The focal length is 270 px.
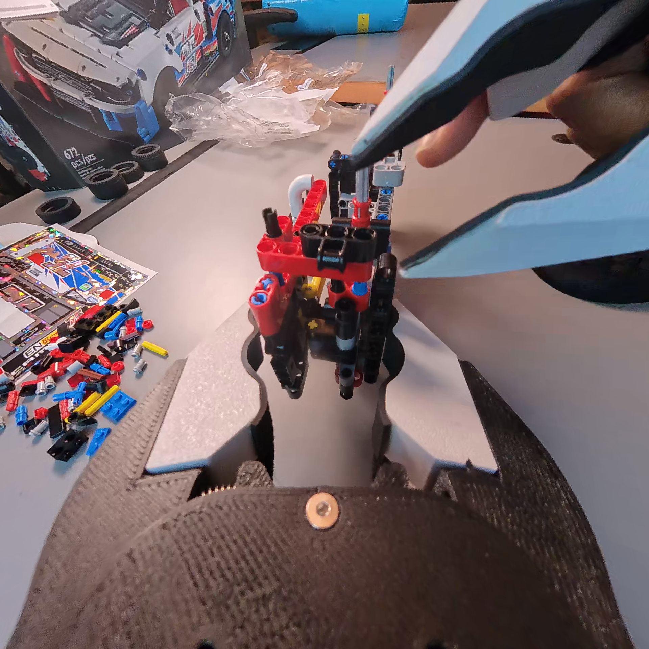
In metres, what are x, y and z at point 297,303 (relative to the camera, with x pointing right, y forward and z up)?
(-0.011, 0.113, 0.009)

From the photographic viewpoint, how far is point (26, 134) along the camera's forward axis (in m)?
0.337

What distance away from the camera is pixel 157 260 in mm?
283

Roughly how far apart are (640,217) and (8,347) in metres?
0.360

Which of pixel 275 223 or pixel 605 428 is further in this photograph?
pixel 605 428

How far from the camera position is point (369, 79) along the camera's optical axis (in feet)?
1.621

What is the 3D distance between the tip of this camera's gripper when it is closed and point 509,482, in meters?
0.113

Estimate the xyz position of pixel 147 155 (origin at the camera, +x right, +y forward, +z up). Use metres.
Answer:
(-0.259, 0.398, 0.247)

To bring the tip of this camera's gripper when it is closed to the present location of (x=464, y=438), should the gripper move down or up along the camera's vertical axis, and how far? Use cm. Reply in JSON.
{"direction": "down", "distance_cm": 4.3}

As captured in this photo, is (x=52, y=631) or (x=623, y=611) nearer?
(x=52, y=631)

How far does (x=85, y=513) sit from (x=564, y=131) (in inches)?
24.31

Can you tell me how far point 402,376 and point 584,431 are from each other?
0.513ft

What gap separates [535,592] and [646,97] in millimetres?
144

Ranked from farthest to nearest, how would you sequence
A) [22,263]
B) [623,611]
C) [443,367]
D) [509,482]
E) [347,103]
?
1. [347,103]
2. [22,263]
3. [623,611]
4. [443,367]
5. [509,482]

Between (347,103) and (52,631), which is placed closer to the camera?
(52,631)

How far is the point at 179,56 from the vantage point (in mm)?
417

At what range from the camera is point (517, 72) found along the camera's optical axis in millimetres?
65

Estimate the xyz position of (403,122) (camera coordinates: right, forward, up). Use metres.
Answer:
(0.019, 0.064, 0.048)

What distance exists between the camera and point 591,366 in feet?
0.603

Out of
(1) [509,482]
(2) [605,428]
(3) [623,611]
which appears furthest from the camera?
(2) [605,428]

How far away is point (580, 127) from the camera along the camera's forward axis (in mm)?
106

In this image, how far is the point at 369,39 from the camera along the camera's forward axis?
0.722 meters

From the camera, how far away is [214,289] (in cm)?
25.1

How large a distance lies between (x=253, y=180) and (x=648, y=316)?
0.427 meters

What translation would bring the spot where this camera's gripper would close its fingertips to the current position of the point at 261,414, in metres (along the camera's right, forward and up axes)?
(-0.017, -0.080, -0.038)

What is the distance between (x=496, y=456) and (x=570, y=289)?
228mm

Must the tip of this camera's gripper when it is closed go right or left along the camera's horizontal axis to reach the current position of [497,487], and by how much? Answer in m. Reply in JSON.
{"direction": "right", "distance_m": 0.037}
